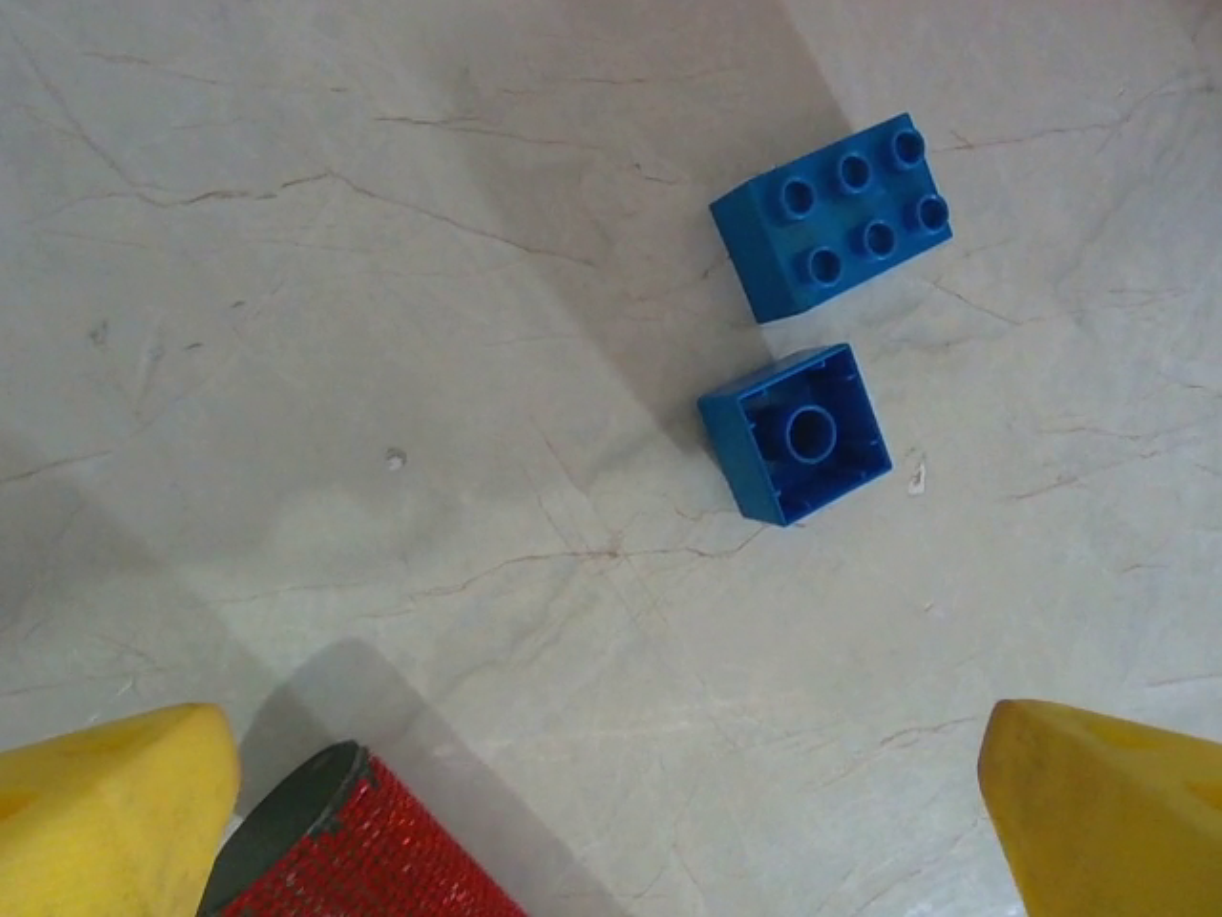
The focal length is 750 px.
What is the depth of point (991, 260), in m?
0.208
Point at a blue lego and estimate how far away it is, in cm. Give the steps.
Position in the image: (833, 218)
Endpoints: (736, 263), (932, 178)
Span in the image = √((932 − 736)² + (263 − 178)²) = 214 px
True span ≈ 5.0 cm
Depth = focal length × true span / span in the image = 750 × 5.0 / 214 = 17.5 cm
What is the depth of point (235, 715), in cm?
15.3
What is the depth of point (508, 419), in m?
0.168
